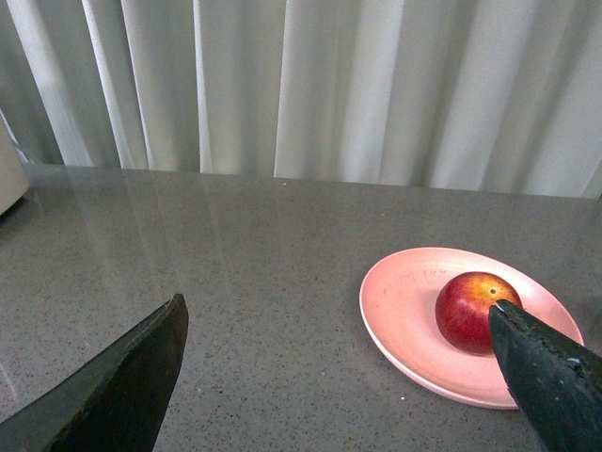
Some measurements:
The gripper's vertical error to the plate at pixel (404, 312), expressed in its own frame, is 8.9 inches down.
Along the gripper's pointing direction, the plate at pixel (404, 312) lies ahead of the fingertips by 9.8 inches.
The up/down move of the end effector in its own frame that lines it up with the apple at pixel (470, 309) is 6.8 inches down.
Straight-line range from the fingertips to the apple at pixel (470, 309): 11.8 inches.
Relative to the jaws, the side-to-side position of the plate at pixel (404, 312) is 4.4 inches to the right.
